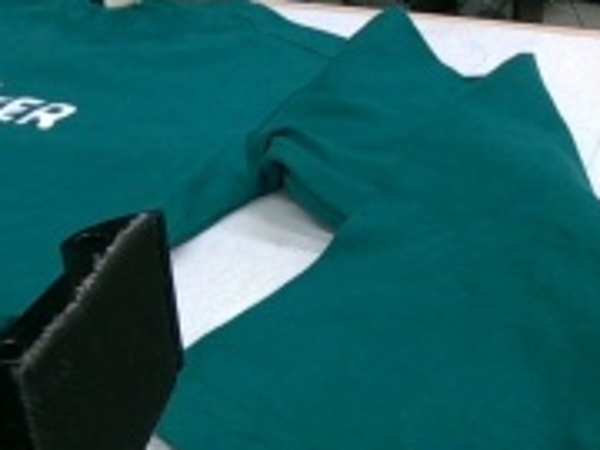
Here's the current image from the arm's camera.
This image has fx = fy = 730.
### Does the surface at (291, 101) or the surface at (125, 291) sit farther from the camera? Answer in a sentence.
In terms of distance to the camera, between the surface at (291, 101) and the surface at (125, 291) the larger belongs to the surface at (291, 101).

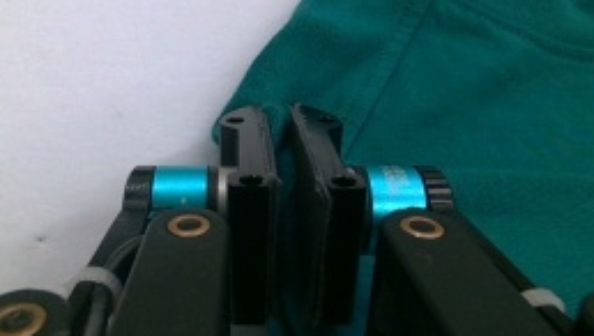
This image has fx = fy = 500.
### Does the surface at (293, 203) or the surface at (546, 171) sit farther from the camera? Answer in a sentence.
In terms of distance to the camera, between the surface at (293, 203) and the surface at (546, 171) the larger belongs to the surface at (546, 171).

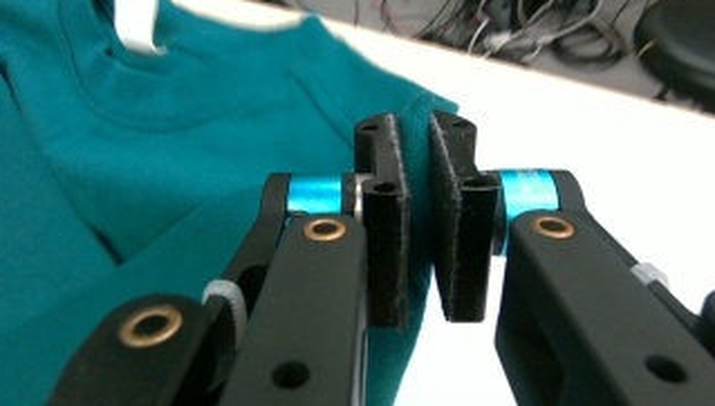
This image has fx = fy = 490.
### Does the surface at (305, 306) or the surface at (115, 149) sit farther from the camera? Answer in a sentence.
In terms of distance to the camera, between the surface at (305, 306) and the surface at (115, 149) the larger belongs to the surface at (115, 149).

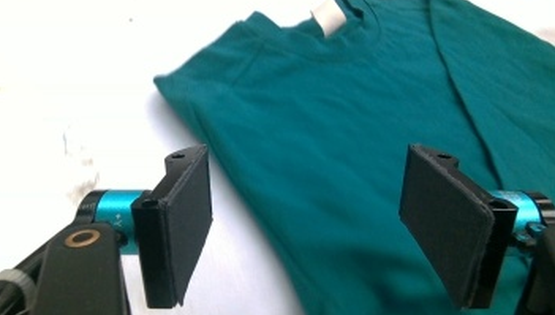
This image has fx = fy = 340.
### Does the surface at (268, 146) or the surface at (343, 288) sit farther from the camera? Answer in a sentence.
In terms of distance to the camera, between the surface at (268, 146) and the surface at (343, 288) the larger belongs to the surface at (268, 146).

